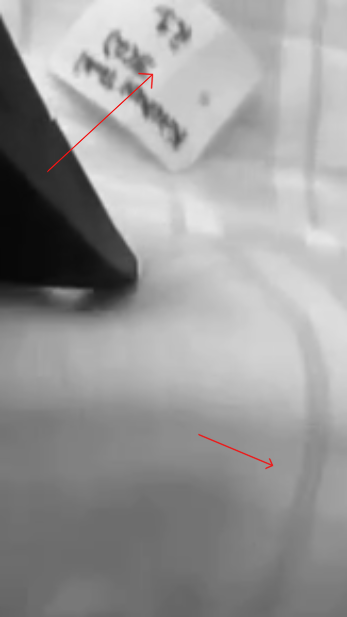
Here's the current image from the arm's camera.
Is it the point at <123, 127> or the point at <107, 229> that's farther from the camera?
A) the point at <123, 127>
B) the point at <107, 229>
A
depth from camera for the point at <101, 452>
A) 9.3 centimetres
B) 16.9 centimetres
A
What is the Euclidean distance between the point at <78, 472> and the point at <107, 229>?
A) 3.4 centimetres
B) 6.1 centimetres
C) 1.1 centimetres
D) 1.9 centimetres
A
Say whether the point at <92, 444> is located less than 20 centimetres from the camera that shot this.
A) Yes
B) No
A
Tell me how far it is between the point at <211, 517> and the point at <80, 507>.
2.0 centimetres
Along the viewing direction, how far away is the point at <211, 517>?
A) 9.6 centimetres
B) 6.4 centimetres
A
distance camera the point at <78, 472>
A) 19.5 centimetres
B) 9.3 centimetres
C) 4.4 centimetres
B
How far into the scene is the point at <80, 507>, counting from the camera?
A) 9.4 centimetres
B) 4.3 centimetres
A
